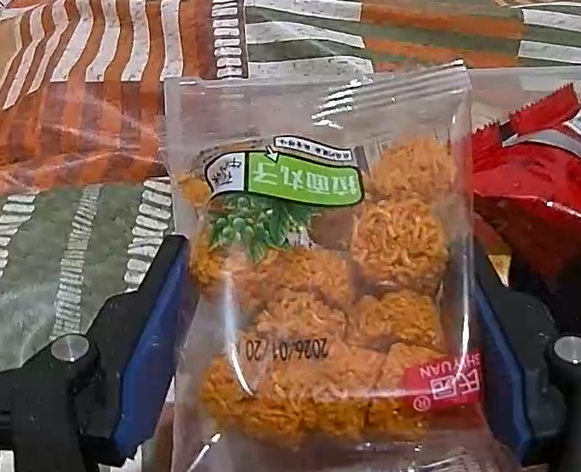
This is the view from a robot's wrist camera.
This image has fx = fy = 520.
How far away does point (556, 387) sit from the point where this was shot in mm?

75 mm

I need the actual distance from point (458, 215) to point (307, 55), not the on-screen one. In mm, please.

217 mm

Work out how far point (346, 354) is from the camera's viewpoint. In mm, please.

97 mm

Determine the distance from point (4, 331) to point (235, 280). In mm, please.

143 mm

Distance of point (235, 280) from the lens in mm?

106 mm

Depth ordering question: point (373, 212) in front of point (4, 331) relative to the camera? True or false?

True

